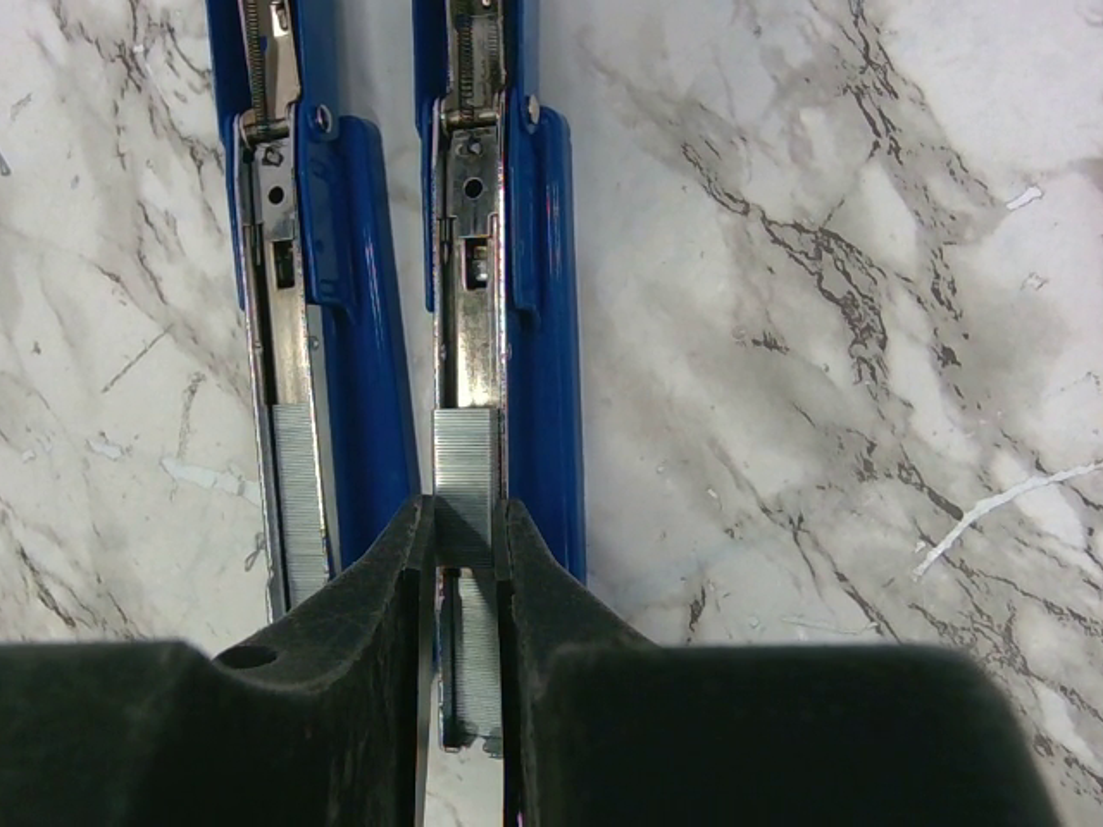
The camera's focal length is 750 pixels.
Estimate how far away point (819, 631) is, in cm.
16.9
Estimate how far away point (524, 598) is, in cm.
9.2
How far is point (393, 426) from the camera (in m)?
0.185
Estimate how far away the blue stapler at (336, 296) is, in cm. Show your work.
Real span ≈ 3.7 cm
Edges: (243, 308), (396, 290)
Span in pixels = √((396 − 243)² + (308 − 290)²) = 154 px
Depth = focal length × real span ÷ span in pixels = 750 × 3.7 ÷ 154 = 18.0 cm
